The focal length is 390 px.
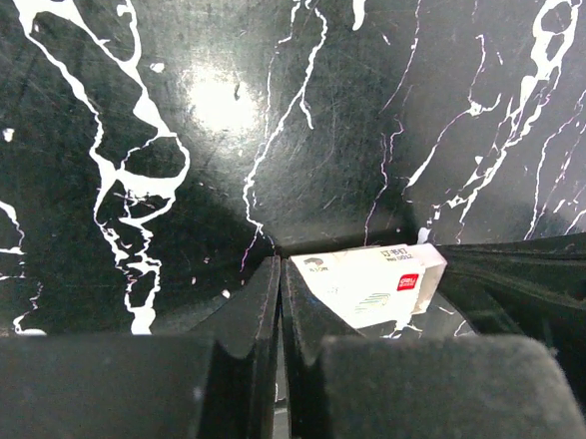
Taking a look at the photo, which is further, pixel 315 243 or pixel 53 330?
pixel 315 243

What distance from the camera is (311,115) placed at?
12.5 centimetres

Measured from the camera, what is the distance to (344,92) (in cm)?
12.5

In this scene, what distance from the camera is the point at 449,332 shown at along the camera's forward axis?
0.244m

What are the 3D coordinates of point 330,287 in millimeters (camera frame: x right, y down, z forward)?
(14, 25, 142)

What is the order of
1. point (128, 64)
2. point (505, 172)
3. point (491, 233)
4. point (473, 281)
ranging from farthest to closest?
point (491, 233), point (505, 172), point (473, 281), point (128, 64)

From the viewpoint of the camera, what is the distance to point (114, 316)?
0.131 meters

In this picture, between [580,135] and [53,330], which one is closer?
[53,330]

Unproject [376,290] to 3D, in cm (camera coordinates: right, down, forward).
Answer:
(3.2, 2.8, 15.2)

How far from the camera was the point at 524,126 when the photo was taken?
6.77 inches

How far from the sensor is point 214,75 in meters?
0.105

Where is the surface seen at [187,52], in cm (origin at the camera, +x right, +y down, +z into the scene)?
(-2.7, -4.3, 10.0)

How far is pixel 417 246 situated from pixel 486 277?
0.029 meters

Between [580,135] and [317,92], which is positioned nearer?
[317,92]

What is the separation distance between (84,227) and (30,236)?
14 millimetres

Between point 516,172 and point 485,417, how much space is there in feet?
0.611

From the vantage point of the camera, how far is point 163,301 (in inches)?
5.39

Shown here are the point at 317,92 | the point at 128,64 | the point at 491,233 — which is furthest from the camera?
the point at 491,233

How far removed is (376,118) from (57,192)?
0.334 feet

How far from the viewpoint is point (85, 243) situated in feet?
0.373

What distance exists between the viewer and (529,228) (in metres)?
0.220

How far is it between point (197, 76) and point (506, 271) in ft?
0.400

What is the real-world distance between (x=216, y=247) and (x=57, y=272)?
4.9 centimetres
